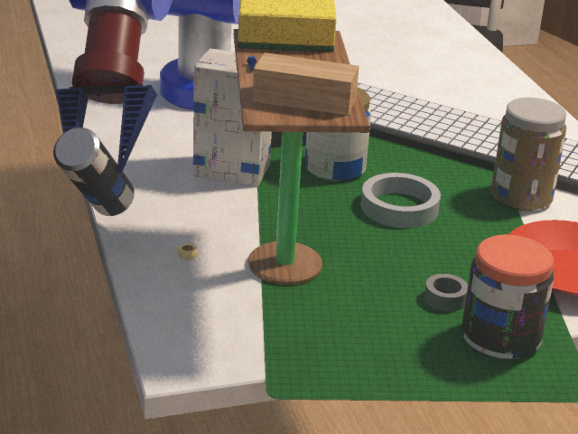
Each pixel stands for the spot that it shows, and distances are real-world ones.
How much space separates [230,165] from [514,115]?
1.192ft

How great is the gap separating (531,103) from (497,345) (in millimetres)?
392

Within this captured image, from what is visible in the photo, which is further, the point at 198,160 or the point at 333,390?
the point at 198,160

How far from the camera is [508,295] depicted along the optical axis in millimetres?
1173

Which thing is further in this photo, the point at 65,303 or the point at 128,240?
the point at 65,303

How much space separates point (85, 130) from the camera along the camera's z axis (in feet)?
4.207

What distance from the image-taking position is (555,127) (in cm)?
143.3

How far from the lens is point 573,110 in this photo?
3737mm

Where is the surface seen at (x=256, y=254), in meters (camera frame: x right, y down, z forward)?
(-0.038, 0.043, 1.355)

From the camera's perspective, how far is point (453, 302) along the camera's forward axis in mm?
1283

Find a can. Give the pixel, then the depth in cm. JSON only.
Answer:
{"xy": [93, 171], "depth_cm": 128.3}

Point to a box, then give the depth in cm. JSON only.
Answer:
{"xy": [223, 125], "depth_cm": 147.8}

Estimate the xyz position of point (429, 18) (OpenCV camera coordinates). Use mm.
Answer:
(249, -351, 2071)

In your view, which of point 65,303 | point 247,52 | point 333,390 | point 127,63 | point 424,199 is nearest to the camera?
point 333,390

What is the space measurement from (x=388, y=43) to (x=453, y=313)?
30.69 inches

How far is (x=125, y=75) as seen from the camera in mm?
1351

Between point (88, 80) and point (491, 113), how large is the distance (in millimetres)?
656

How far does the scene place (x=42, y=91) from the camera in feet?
12.002

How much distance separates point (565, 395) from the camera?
3.848 ft
